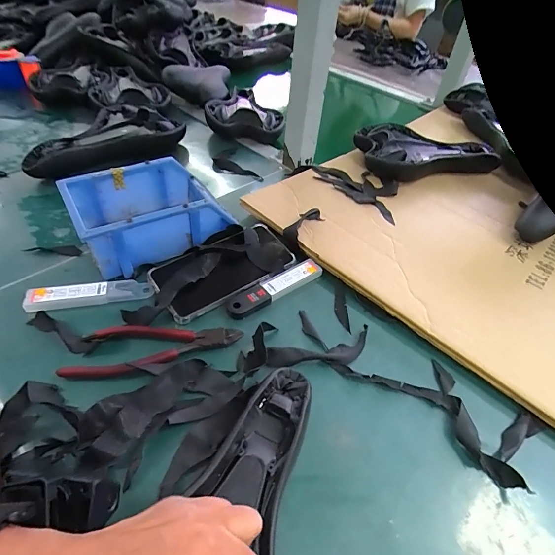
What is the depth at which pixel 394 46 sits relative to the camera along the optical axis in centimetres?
123.7

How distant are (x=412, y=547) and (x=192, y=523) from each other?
176 millimetres

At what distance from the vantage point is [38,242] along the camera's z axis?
452 mm

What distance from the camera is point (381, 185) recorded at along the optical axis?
0.596 meters

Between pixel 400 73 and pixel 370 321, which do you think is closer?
pixel 370 321

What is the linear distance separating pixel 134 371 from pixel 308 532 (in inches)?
7.91

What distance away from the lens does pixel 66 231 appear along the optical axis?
18.60 inches

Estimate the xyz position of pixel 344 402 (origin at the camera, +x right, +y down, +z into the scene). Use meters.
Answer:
(0.063, 0.118, 0.335)

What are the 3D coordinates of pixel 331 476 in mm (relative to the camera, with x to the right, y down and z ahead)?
(44, 162, 290)

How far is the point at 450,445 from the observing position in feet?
1.036

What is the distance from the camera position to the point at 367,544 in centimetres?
26.1

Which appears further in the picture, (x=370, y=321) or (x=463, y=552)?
(x=370, y=321)

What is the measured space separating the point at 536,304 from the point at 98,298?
514mm

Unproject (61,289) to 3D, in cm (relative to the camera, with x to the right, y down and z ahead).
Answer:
(-23.6, 1.3, 39.0)

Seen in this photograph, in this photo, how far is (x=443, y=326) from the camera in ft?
1.283

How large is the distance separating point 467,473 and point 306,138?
504 mm

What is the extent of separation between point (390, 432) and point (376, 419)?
1.5 cm

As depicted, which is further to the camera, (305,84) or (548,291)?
(305,84)

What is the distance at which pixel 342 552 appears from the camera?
25.7 centimetres

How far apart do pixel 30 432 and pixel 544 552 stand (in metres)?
0.412

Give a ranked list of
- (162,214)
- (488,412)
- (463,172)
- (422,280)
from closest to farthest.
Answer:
(488,412) → (162,214) → (422,280) → (463,172)

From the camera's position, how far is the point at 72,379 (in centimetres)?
33.0

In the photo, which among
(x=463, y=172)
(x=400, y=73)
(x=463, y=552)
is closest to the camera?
(x=463, y=552)
